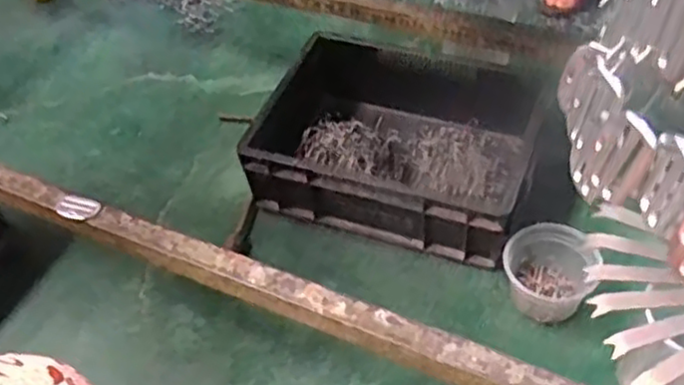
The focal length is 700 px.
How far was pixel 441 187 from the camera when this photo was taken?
0.923m

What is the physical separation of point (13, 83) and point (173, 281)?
0.511m

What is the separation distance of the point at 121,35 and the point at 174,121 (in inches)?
11.80

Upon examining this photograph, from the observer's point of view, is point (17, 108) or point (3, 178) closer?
point (3, 178)

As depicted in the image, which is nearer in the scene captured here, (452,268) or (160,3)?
(452,268)

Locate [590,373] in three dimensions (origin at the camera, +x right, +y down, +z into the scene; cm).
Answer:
(26.0, 18.9, 73.6)

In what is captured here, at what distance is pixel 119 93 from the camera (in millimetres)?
1139

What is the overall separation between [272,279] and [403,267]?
0.797 feet

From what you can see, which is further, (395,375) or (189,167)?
(189,167)

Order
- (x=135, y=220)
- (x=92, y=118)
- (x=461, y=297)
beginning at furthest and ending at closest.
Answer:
(x=92, y=118) → (x=461, y=297) → (x=135, y=220)

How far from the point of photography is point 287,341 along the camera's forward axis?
31.58 inches

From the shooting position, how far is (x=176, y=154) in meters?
1.027

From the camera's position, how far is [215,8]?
132.2 cm

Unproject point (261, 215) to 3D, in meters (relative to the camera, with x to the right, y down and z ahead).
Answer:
(-0.106, 0.031, 0.926)

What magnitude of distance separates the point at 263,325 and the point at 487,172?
0.357m

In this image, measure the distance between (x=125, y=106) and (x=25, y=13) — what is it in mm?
387

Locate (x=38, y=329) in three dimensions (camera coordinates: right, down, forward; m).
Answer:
(-0.359, 0.162, 0.833)

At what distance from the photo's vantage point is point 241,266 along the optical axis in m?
0.675

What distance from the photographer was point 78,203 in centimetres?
73.7

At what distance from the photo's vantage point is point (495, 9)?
794 mm

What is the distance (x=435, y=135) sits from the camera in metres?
0.986

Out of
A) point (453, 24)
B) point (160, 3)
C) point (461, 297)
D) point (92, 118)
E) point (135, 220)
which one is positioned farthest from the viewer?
point (160, 3)

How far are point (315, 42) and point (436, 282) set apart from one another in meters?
0.377
